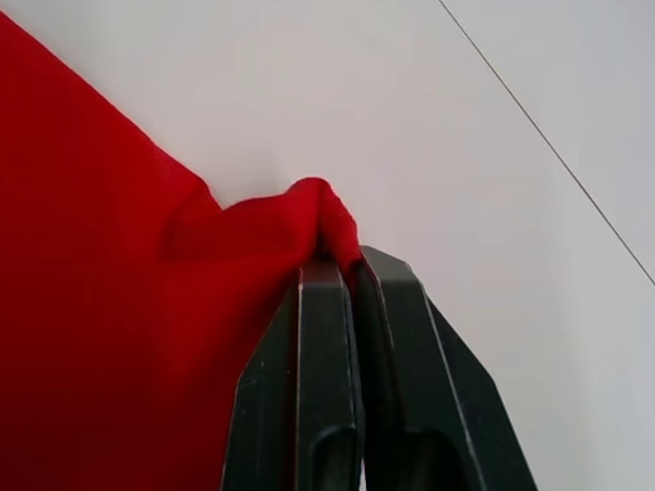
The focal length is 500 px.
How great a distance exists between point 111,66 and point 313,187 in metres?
0.06

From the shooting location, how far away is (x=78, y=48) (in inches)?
4.59

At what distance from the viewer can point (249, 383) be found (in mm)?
63

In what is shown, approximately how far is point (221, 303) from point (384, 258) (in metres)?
0.03

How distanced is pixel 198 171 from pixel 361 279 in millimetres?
55

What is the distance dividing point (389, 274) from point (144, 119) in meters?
0.07

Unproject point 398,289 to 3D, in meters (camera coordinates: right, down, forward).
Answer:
(0.010, 0.006, 0.071)

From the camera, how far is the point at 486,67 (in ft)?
0.64

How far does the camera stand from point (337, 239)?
0.286 ft

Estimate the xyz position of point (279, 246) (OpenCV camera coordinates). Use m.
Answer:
(-0.009, 0.000, 0.095)

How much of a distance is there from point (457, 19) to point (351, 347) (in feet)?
0.58

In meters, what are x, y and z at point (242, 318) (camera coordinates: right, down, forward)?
(-0.016, 0.013, 0.091)

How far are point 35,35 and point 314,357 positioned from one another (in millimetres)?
106

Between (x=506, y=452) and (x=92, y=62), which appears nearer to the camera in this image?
(x=506, y=452)

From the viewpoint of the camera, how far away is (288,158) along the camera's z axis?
0.13m

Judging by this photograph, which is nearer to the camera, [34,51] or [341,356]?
[341,356]

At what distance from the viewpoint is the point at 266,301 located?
0.303 ft

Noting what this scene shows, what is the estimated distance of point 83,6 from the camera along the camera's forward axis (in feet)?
0.40

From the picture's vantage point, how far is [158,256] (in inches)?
3.83

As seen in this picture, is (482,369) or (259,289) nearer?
(482,369)

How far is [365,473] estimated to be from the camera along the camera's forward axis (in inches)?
2.65
